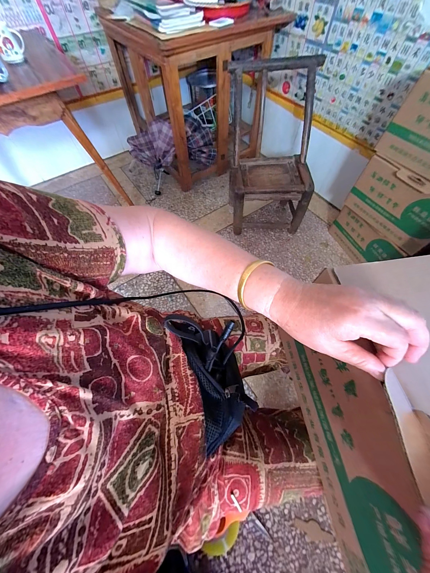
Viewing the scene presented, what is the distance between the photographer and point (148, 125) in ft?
3.697

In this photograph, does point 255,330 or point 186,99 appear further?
point 186,99

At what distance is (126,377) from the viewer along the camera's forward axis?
22.9 centimetres

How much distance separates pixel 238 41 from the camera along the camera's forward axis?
0.935 meters

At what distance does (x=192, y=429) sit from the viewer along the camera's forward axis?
27.7 cm

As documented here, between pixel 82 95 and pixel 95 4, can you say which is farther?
pixel 82 95

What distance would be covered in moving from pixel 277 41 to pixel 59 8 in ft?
3.694

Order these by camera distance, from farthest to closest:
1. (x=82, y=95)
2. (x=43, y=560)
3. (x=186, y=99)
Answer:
(x=186, y=99)
(x=82, y=95)
(x=43, y=560)

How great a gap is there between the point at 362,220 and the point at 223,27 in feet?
3.356

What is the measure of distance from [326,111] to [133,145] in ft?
3.550

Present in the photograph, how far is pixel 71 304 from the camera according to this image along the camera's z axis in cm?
20.8

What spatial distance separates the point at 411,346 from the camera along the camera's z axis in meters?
0.179

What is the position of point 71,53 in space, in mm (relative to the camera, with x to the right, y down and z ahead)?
(-830, -1345, 1174)

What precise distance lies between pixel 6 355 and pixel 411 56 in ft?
4.490

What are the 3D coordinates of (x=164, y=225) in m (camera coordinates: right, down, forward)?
(-0.069, -0.083, 0.276)

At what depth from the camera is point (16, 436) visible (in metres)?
0.143

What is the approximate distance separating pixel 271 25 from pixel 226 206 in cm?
80.3

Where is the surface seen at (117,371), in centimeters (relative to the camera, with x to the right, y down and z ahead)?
(-10.7, 9.4, 22.4)

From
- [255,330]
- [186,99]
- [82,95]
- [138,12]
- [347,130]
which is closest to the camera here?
[255,330]

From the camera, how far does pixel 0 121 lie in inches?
30.14

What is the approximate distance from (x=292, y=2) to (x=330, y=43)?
0.263 metres

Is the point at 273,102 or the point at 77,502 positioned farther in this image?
the point at 273,102

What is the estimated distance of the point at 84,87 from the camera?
1255 mm
